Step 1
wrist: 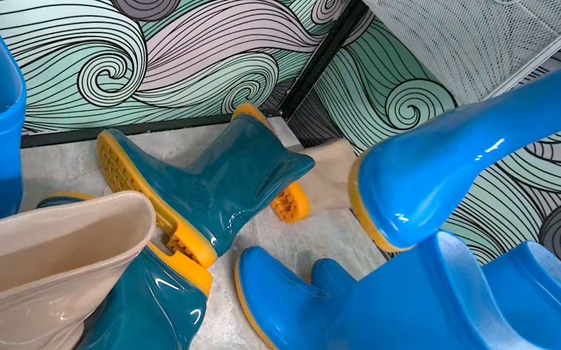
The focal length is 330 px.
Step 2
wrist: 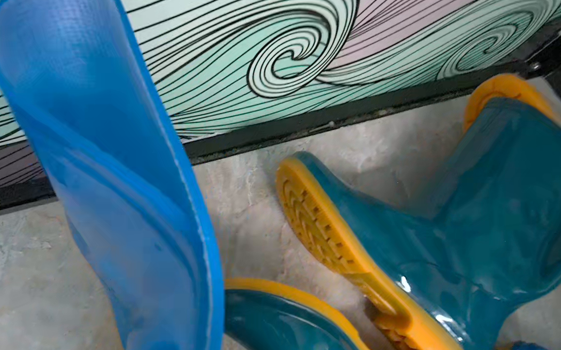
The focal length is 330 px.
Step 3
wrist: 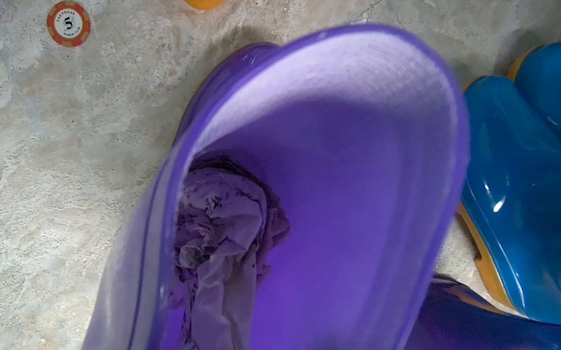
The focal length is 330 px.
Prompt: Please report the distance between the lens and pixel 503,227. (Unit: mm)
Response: It's roughly 389 mm from the lens.

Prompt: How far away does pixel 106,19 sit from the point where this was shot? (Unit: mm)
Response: Roughly 297 mm from the viewpoint.

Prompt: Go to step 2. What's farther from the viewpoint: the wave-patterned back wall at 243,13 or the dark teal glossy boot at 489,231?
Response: The more distant is the dark teal glossy boot.

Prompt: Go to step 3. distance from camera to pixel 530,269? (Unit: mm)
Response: Depth: 389 mm.

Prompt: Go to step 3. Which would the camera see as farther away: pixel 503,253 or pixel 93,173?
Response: Pixel 503,253 is deeper.

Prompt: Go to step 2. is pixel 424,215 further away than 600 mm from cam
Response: No.

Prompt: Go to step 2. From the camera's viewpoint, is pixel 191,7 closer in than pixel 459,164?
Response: Yes.

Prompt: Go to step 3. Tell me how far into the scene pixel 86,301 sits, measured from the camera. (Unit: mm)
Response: That's 291 mm.

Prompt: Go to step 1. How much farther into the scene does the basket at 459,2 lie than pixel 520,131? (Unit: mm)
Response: 293 mm.

